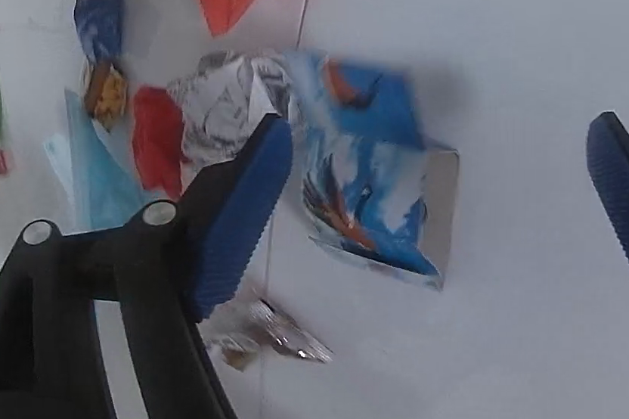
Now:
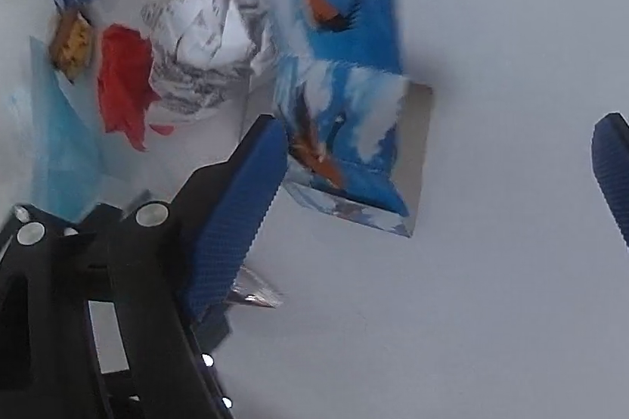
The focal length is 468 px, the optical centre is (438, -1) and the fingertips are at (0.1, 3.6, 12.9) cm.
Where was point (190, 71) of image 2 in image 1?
[221, 140]
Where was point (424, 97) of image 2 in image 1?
[449, 163]
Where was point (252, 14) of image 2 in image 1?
[277, 85]
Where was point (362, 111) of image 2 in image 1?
[387, 186]
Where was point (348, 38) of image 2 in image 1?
[369, 116]
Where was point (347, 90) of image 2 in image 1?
[372, 164]
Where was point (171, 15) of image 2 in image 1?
[197, 94]
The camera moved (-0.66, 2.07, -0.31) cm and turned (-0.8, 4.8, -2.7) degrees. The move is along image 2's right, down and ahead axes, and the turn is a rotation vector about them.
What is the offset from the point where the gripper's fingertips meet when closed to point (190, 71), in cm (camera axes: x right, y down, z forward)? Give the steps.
Same point in image 1: (221, 140)
Lens distortion: too large to triangulate
Estimated depth ~ 15.5 cm
Right of the camera ~ -9.2 cm
Down from the camera ~ 2.7 cm
Offset = (right, down, depth) - fingertips = (-9.2, 2.7, 15.5) - (0.1, 3.6, 12.9) = (-9.3, -0.9, 2.6) cm
Would closing now pinch that exact spot? no
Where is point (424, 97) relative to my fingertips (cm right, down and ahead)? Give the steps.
Same point in image 1: (449, 163)
Lens distortion: small
Corrected for the turn = (449, 163) rotated by (0.8, -4.8, 2.7) degrees = (402, 155)
Parallax in y = 155 - 97 = 58 px
Pixels from centre = 155 - (-1) = 156 px
Depth = (focal length * move down - pixels from centre * move ahead) / parallax = (468 * 2.07 - 156 * (-0.31)) / 58 = (968.76 - (-48.36)) / 58 = 1017.12 / 58 = 17.5 cm
Right of the camera = (x - centre x) * depth / focal length = (424 - 438) * 17.5 / 468 = -0.5 cm
Down from the camera = (y - centre y) * depth / focal length = (97 - (-1)) * 17.5 / 468 = 3.7 cm
Offset = (right, down, depth) - fingertips = (-0.5, 3.7, 17.5) - (0.1, 3.6, 12.9) = (-0.6, 0.1, 4.6) cm
Would closing now pinch that exact spot? no
